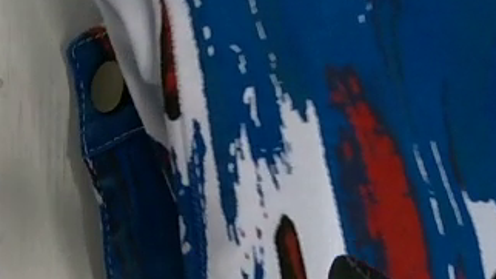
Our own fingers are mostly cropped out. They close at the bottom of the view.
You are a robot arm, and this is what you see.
Teleop check — nudging the hand 20 cm forward, would it still be short of the printed cloth at (348, 80)?
nope
Tell me which way, left or right, the TCP should go for the metal button. Reply in plain English.
Looks like left.
In the direction the gripper is pointing, how far off is the metal button? Reply in plain English.
About 8.6 cm along the axis.
Estimate the left/right move needed to align the gripper with the printed cloth at (348, 80). Reply in plain English.
Roughly 6.4 cm to the right.
